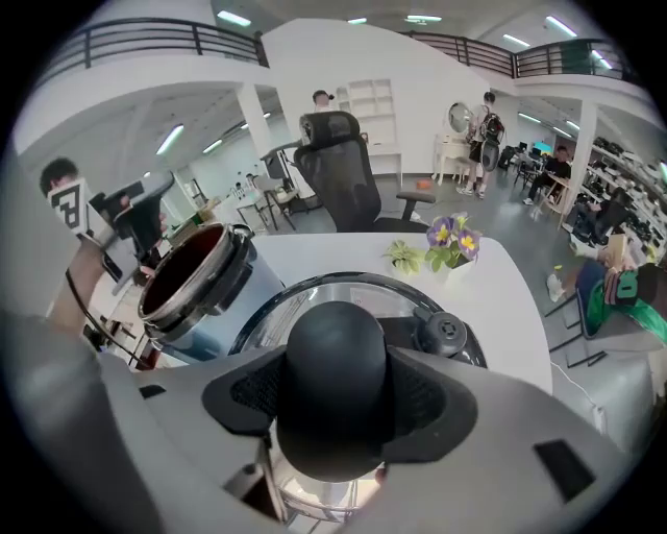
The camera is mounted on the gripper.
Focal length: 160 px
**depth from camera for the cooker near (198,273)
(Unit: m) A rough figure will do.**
0.16 m

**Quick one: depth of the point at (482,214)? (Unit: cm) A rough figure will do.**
175 cm

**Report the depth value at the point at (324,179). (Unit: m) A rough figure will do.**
0.69 m

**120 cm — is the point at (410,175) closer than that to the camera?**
No

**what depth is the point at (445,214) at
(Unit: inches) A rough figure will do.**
74 in

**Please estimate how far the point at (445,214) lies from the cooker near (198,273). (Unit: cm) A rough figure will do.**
249 cm

